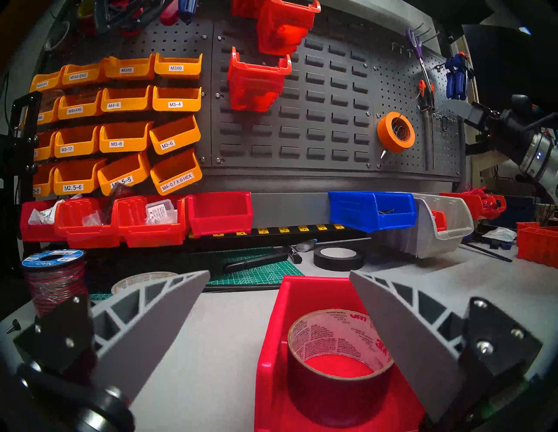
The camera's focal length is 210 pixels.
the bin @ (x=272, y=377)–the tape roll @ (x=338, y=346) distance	4.6 inches
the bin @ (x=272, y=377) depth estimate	3.8 inches
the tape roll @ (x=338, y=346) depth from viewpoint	7.4 inches
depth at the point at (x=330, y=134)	22.1 inches
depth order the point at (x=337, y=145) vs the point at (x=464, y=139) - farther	the point at (x=464, y=139)
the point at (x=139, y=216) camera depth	13.5 inches
